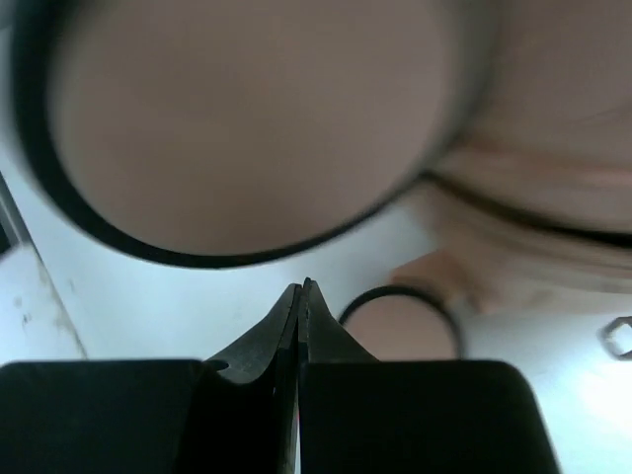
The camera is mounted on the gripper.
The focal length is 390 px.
Operator: How far back from the spot at pixel <510, 393> is the spot at pixel <564, 460> along the optical axis?
Robot: 0.134 metres
Operator: Range to the spot at pixel <298, 288>?
Robot: 0.135 metres
Operator: Depth of the spot at pixel <46, 279> from the viewer?
Robot: 0.291 metres
Operator: What's the camera's distance to the spot at pixel <297, 354>?
Robot: 0.081 metres
